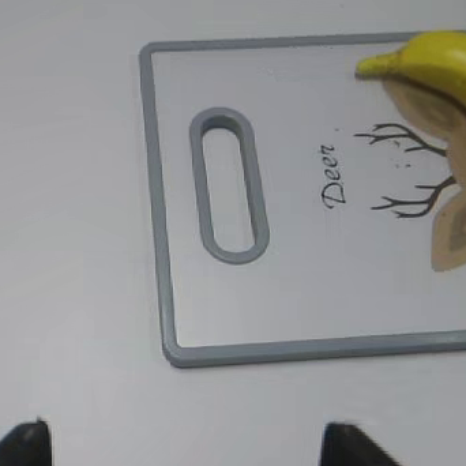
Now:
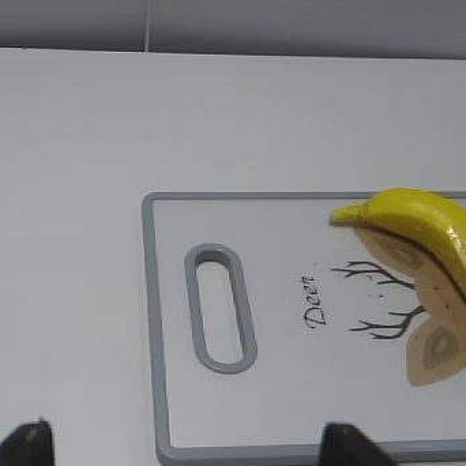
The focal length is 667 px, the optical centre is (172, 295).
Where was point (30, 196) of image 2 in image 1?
[12, 51]
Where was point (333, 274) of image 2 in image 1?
[355, 141]
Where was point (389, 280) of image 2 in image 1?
[418, 145]
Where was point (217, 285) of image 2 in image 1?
[226, 158]
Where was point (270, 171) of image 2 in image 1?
[288, 8]
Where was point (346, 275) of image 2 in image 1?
[371, 142]
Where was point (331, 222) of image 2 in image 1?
[357, 75]
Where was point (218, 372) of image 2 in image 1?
[227, 262]
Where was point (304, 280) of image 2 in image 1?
[323, 149]
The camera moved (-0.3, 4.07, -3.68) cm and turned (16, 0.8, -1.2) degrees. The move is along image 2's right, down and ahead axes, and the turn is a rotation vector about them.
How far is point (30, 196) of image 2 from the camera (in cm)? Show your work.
Same point in image 1: (12, 51)
Lens distortion: small
With the camera's turn undone = (12, 51) rotated by (-16, -0.8, 1.2) degrees = (15, 244)
Disparity in y = 244 - 196 = 48 px
Pixels from centre = 244 - 295 = -51 px
Depth = (focal length * move down - pixels from centre * move ahead) / disparity = (667 * 4.07 - (-51) * (-3.68)) / 48 = (2714.69 - 187.68) / 48 = 2527.01 / 48 = 52.6 cm
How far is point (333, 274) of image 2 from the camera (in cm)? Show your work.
Same point in image 1: (355, 141)
Lens distortion: small
With the camera's turn undone = (355, 141) rotated by (-16, -0.8, 1.2) degrees = (342, 334)
Disparity in y = 334 - 274 = 60 px
Pixels from centre = 334 - 295 = 39 px
Depth = (focal length * move down - pixels from centre * move ahead) / disparity = (667 * 4.07 - 39 * (-3.68)) / 60 = (2714.69 - (-143.52)) / 60 = 2858.21 / 60 = 47.6 cm
